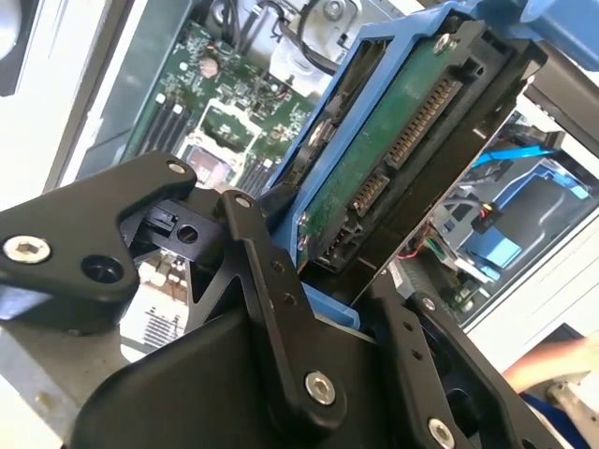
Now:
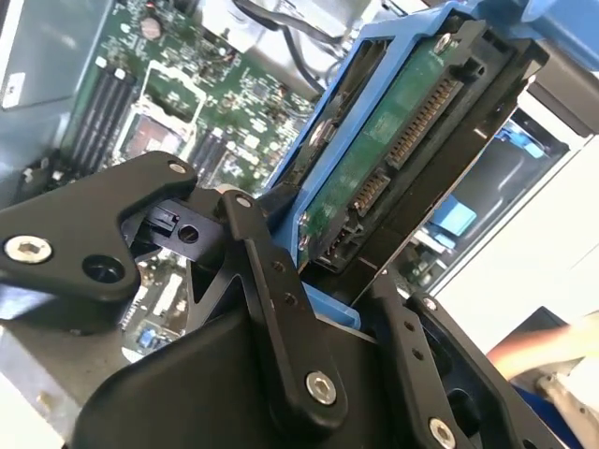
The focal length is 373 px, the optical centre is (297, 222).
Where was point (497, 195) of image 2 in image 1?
[539, 229]
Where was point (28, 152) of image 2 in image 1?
hidden
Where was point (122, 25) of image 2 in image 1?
[181, 64]
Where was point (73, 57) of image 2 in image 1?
[135, 94]
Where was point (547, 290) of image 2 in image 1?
[569, 308]
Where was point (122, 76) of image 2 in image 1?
[179, 111]
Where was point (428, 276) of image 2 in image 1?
[470, 303]
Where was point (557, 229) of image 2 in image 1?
[581, 251]
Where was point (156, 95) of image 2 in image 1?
[209, 128]
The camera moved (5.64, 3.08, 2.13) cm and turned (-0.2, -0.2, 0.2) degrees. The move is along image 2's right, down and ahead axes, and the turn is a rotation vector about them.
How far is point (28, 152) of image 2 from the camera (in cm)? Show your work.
In image 1: hidden, so can't triangulate
Estimated depth: about 37.8 cm
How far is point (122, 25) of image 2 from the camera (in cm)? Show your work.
In image 1: (181, 64)
Lens distortion: small
Without the rotation = (181, 64) rotated by (0.2, 0.2, -0.2) degrees = (182, 63)
Disparity in x = 182 - 122 = 60 px
Pixels from centre = 182 - 297 = -115 px
Depth = (focal length * move right - pixels from centre * move ahead) / disparity = (373 * 5.64 - (-115) * 2.13) / 60 = (2103.72 - (-244.95)) / 60 = 2348.67 / 60 = 39.1 cm
